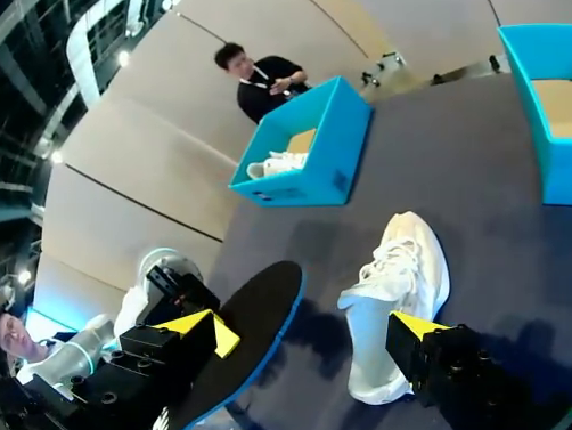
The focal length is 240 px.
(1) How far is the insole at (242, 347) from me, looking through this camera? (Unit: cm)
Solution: around 15.8 cm
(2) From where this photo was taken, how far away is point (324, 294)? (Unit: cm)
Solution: around 46.1 cm
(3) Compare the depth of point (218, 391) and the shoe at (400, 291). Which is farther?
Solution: the shoe at (400, 291)
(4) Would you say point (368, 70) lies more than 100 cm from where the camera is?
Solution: yes
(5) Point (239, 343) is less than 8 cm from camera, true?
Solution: no
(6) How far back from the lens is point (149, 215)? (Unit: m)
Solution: around 1.458 m
